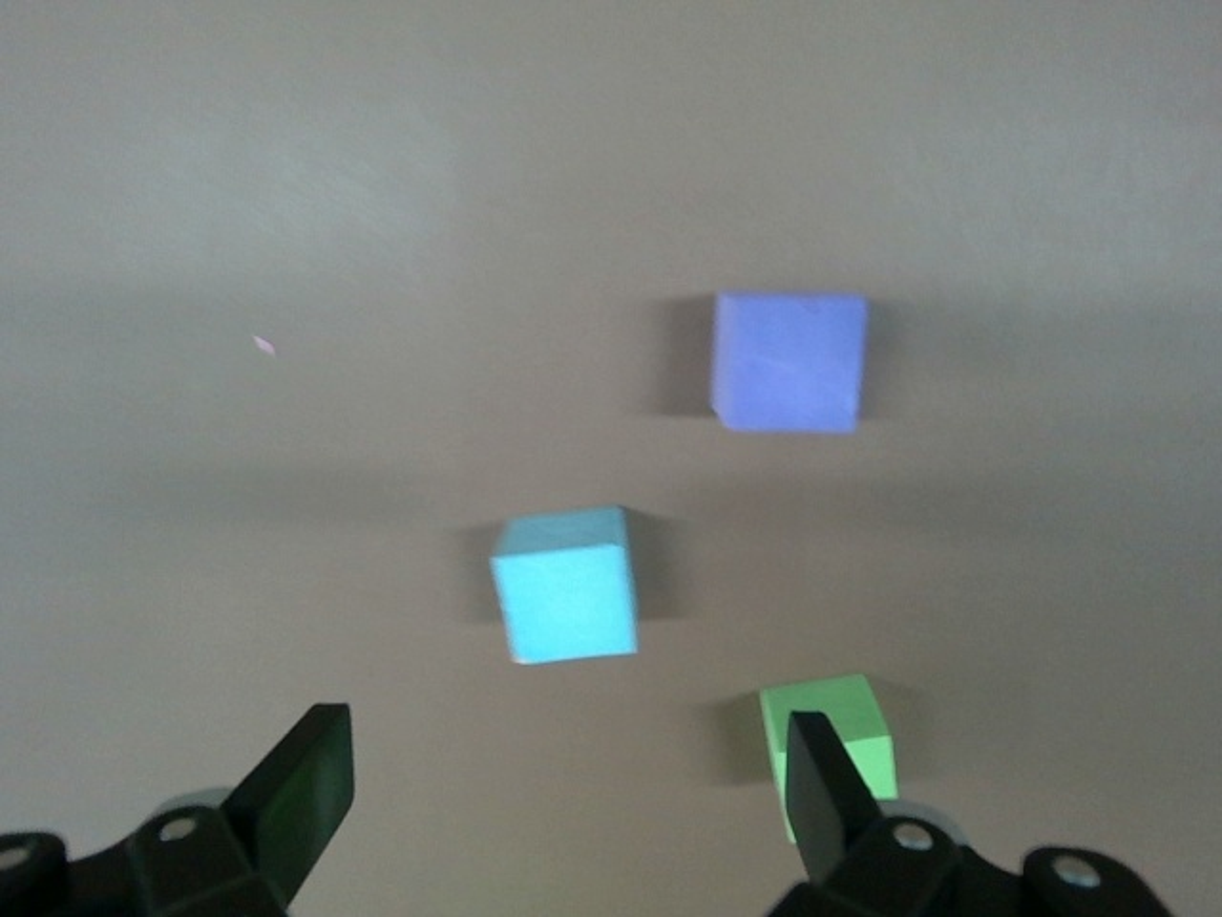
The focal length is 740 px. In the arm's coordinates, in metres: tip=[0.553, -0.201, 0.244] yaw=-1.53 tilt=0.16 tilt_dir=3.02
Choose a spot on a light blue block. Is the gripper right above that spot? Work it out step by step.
Light blue block: at (568, 587)
Going straight down, the gripper lands at: (609, 467)
Offset right in the image ≈ -0.020 m
Offset up in the image ≈ -0.046 m
Image right, in the arm's axes = (cos(yaw), sin(yaw)) = (cos(-1.53), sin(-1.53)) = (0.041, -0.999)
Image up, in the arm's axes = (-sin(yaw), cos(yaw)) = (0.999, 0.041)
Move = offset right * image right + offset up * image up = -0.020 * (0.041, -0.999) + (-0.046) * (0.999, 0.041) = (-0.047, 0.018) m
New position = tip + move = (0.553, -0.201) + (-0.047, 0.018) = (0.506, -0.183) m
Distance to move = sqrt((-0.047)^2 + 0.018^2) = 0.050 m
Lined up (within 0.02 m)? 0.050 >= 0.02, so no
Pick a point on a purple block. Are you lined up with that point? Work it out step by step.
Purple block: at (791, 360)
Going straight down, the gripper lands at: (609, 467)
Offset right in the image ≈ 0.085 m
Offset up in the image ≈ 0.064 m
Image right, in the arm's axes = (cos(yaw), sin(yaw)) = (cos(-1.53), sin(-1.53)) = (0.041, -0.999)
Image up, in the arm's axes = (-sin(yaw), cos(yaw)) = (0.999, 0.041)
Move = offset right * image right + offset up * image up = 0.085 * (0.041, -0.999) + 0.064 * (0.999, 0.041) = (0.067, -0.082) m
New position = tip + move = (0.553, -0.201) + (0.067, -0.082) = (0.620, -0.283) m
Distance to move = sqrt(0.067^2 + (-0.082)^2) = 0.106 m
Lined up (within 0.02 m)? 0.106 >= 0.02, so no
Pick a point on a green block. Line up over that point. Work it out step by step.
Green block: at (854, 707)
Going straight down, the gripper lands at: (609, 467)
Offset right in the image ≈ 0.135 m
Offset up in the image ≈ -0.135 m
Image right, in the arm's axes = (cos(yaw), sin(yaw)) = (cos(-1.53), sin(-1.53)) = (0.041, -0.999)
Image up, in the arm's axes = (-sin(yaw), cos(yaw)) = (0.999, 0.041)
Move = offset right * image right + offset up * image up = 0.135 * (0.041, -0.999) + (-0.135) * (0.999, 0.041) = (-0.129, -0.140) m
New position = tip + move = (0.553, -0.201) + (-0.129, -0.140) = (0.424, -0.341) m
Distance to move = sqrt((-0.129)^2 + (-0.140)^2) = 0.190 m
Already lined up (within 0.02 m)? 0.190 >= 0.02, so no
